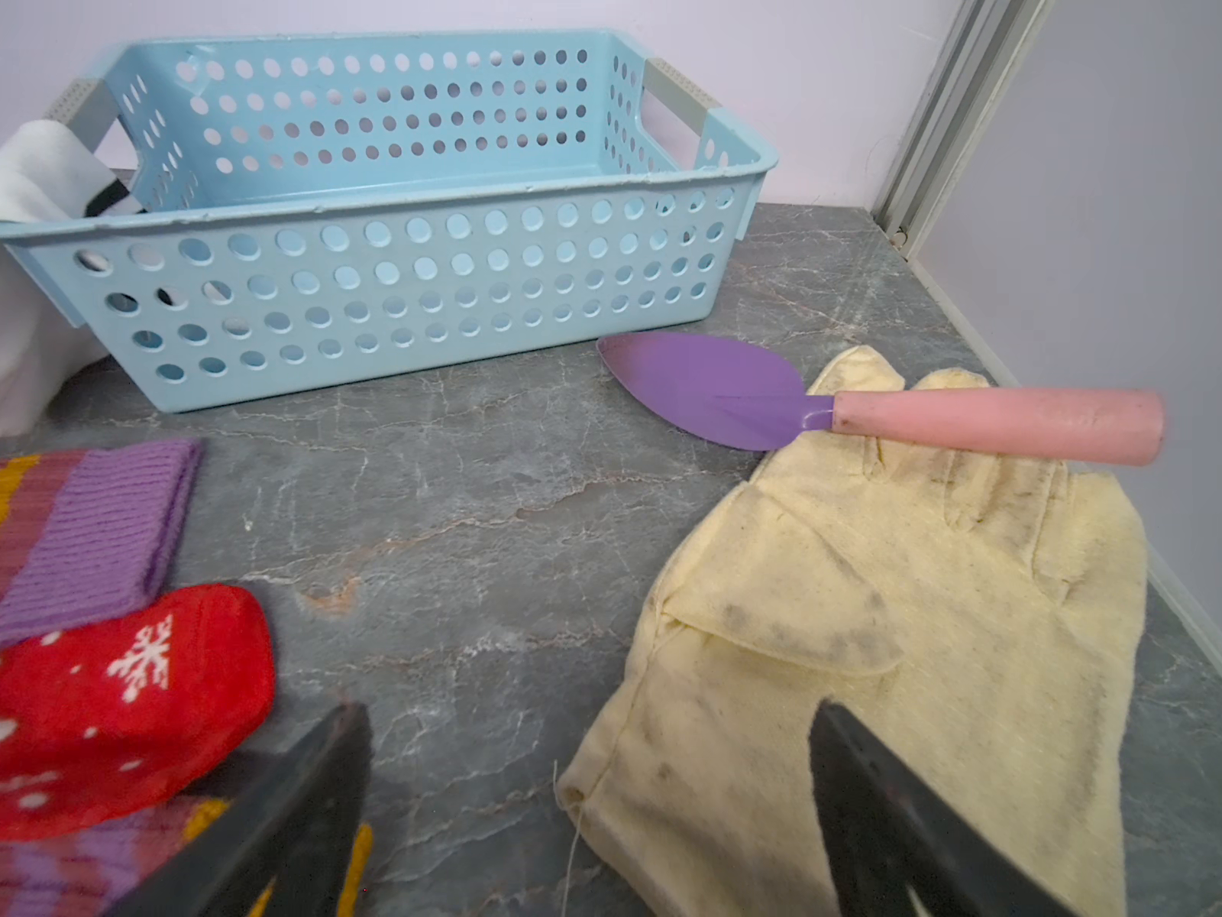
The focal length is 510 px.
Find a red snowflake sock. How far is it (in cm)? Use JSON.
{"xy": [45, 713], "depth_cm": 14.3}
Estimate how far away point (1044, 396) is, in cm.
18.7
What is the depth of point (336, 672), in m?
0.16
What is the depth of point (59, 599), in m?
0.16
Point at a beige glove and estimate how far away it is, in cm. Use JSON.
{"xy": [880, 636], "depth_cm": 16.4}
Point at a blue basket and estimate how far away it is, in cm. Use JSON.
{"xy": [365, 278], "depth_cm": 20.1}
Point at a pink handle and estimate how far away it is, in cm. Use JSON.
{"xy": [958, 422], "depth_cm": 20.1}
